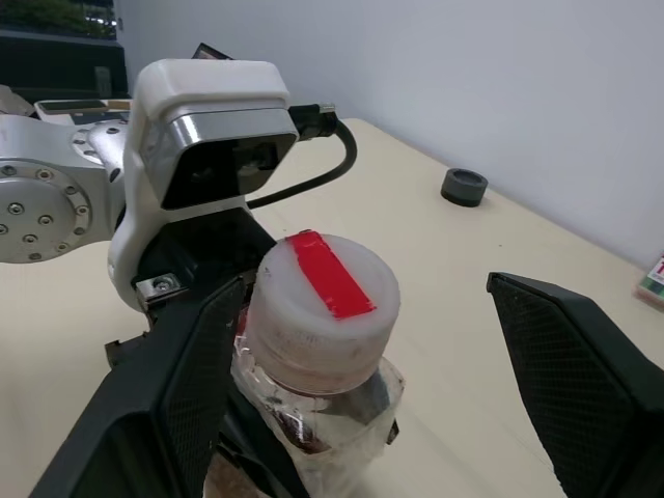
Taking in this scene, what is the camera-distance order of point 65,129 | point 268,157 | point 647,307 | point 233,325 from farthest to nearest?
1. point 647,307
2. point 65,129
3. point 268,157
4. point 233,325

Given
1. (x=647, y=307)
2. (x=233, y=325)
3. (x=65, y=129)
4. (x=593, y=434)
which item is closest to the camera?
(x=593, y=434)

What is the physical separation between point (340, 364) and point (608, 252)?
66.0 cm

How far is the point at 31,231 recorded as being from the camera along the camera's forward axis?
179 mm

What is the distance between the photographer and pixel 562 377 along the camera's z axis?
7.3 centimetres

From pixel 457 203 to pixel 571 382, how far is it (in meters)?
0.618

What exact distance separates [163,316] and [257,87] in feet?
0.278

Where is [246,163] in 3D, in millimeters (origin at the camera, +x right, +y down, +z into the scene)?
(-28, -29, 140)

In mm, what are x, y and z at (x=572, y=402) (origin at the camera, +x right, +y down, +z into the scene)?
(42, 27, 70)

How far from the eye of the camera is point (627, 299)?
51.0 centimetres

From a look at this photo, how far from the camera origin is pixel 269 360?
11.6 centimetres

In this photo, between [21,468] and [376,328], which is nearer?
[376,328]

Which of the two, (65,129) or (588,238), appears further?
(588,238)

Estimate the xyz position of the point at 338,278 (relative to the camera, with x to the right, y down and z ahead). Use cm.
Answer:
(0.3, 0.8, 11.1)

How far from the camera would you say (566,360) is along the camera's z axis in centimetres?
7.2

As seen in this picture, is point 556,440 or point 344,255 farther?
point 344,255

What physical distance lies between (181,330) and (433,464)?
25.8cm

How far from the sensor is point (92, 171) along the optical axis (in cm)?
18.1

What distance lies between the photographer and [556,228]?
0.650m

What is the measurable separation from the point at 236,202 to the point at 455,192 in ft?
1.775

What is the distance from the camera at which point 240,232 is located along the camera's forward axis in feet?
0.558

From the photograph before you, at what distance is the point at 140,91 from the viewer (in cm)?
12.5

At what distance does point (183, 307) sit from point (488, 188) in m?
0.741
